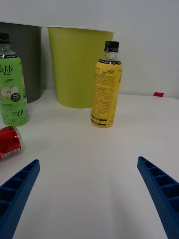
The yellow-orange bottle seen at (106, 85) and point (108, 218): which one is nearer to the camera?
point (108, 218)
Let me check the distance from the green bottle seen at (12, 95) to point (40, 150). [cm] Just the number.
14.0
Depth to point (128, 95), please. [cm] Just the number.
63.7
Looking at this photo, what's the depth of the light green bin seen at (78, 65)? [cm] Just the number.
40.9
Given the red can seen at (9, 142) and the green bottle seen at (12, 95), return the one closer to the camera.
red can
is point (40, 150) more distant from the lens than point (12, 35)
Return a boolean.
False
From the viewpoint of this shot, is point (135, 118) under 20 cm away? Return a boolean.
False
